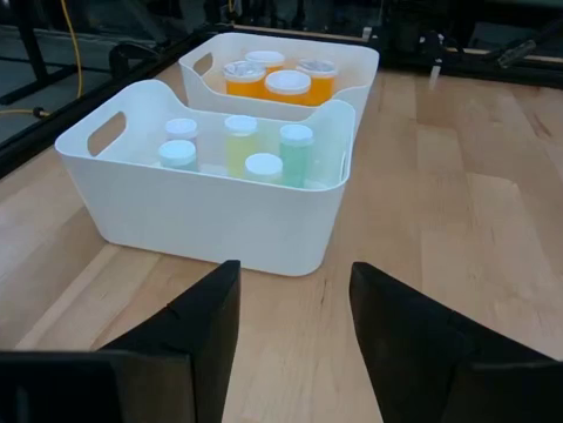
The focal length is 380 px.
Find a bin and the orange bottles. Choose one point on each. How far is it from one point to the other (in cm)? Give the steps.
Bin: pixel (283, 44), depth: about 46.1 cm
Orange bottles: pixel (286, 84), depth: about 37.6 cm
Difference in the image plane: about 7.8 cm
Depth difference = 46.1 - 37.6 = 8.5 cm
Distance = sqrt(difference in the image plane^2 + depth difference^2) = sqrt(7.8^2 + 8.5^2) = 11.5 cm
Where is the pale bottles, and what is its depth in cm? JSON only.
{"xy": [242, 143], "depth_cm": 31.8}
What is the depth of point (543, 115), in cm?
49.8
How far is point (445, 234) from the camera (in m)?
0.309
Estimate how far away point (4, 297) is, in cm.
24.7
